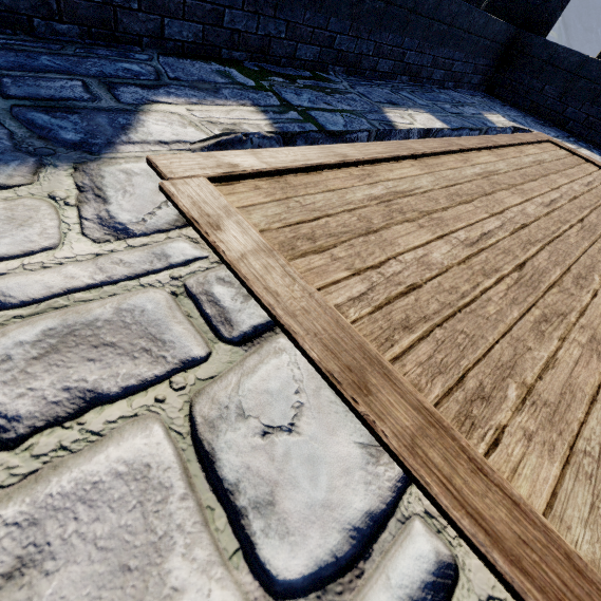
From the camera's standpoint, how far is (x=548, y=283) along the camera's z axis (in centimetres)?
192

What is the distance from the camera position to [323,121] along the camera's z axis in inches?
108

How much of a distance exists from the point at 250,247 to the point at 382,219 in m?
0.89

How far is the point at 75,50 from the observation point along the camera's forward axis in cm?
227

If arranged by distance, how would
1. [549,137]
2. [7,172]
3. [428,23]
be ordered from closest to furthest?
[7,172] → [428,23] → [549,137]

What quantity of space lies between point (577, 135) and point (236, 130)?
6.98 m

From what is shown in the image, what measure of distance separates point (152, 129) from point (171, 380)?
154cm

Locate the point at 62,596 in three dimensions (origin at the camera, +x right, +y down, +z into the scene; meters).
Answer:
(-0.40, 0.50, 0.55)

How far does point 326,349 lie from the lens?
106 cm

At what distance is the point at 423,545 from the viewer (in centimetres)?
79

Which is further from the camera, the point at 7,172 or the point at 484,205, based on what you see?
the point at 484,205

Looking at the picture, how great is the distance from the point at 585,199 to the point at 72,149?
4293 mm

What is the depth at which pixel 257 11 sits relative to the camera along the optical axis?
10.3 ft

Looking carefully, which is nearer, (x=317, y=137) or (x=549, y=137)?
(x=317, y=137)

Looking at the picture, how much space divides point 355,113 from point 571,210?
2.08 metres

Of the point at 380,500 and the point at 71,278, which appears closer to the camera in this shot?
the point at 380,500

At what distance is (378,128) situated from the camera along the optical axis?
10.0 ft

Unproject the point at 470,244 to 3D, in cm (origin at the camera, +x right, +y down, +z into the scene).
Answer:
(97, -32, 197)

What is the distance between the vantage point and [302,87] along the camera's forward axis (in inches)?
130

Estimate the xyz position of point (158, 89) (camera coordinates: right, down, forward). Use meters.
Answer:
(-0.94, -1.39, 2.22)

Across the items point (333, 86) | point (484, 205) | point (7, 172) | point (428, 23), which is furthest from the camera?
point (428, 23)

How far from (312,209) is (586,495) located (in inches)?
58.1

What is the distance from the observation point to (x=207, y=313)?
106cm
